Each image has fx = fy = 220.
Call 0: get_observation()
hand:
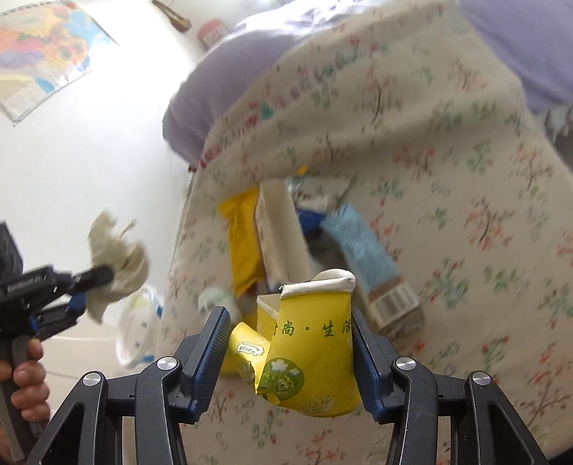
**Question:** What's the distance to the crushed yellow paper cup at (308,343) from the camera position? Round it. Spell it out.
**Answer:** nine centimetres

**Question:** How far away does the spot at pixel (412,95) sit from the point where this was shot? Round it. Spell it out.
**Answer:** twenty-three centimetres

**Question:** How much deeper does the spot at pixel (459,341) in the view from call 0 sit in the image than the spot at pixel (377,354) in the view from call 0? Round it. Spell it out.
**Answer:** seven centimetres

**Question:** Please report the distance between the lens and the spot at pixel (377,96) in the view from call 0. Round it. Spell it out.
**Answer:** twenty-five centimetres

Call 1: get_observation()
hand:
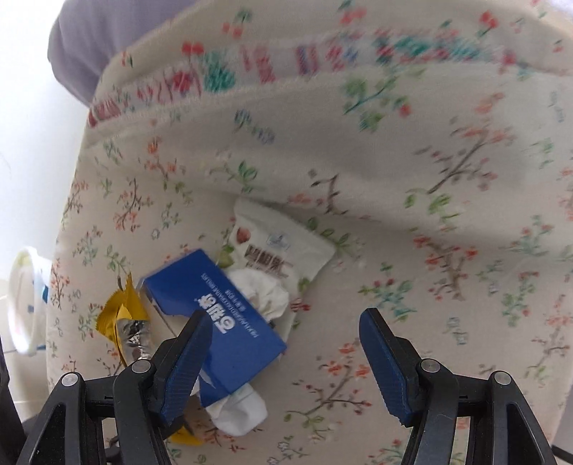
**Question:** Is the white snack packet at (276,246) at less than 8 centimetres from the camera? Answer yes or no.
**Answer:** no

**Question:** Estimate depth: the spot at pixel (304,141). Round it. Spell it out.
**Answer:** eleven centimetres

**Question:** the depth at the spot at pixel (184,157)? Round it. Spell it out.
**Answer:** fourteen centimetres

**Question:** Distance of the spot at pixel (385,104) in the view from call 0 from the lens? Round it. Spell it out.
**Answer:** twenty-five centimetres

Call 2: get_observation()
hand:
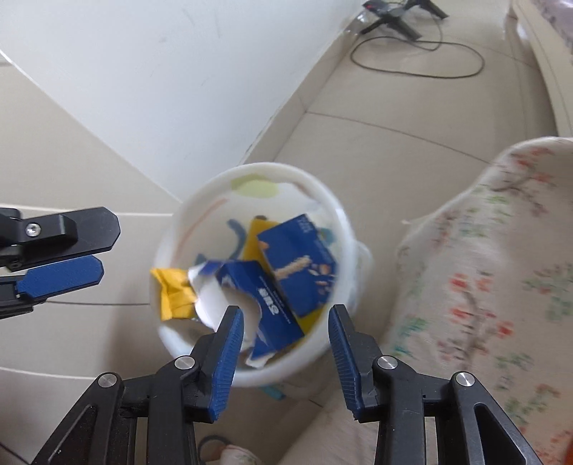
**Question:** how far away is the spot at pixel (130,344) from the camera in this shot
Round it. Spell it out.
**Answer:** twenty-four centimetres

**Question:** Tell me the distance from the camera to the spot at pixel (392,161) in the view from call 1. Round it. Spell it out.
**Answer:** ten centimetres

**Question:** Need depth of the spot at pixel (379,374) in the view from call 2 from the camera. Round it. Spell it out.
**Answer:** six centimetres

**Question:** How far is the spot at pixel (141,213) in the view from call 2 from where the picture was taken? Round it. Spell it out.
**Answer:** twenty-three centimetres

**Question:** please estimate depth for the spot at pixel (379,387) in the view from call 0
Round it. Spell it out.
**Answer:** six centimetres

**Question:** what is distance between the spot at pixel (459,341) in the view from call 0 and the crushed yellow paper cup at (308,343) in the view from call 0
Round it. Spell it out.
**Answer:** sixteen centimetres

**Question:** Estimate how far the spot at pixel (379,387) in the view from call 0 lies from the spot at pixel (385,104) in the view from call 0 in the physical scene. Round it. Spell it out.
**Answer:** thirty-one centimetres

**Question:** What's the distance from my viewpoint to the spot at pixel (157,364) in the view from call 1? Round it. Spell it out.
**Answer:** six centimetres

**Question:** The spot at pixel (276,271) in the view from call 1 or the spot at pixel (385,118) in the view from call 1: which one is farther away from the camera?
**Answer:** the spot at pixel (276,271) in the view from call 1

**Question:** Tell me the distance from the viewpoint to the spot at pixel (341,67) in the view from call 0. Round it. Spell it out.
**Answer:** twenty-four centimetres

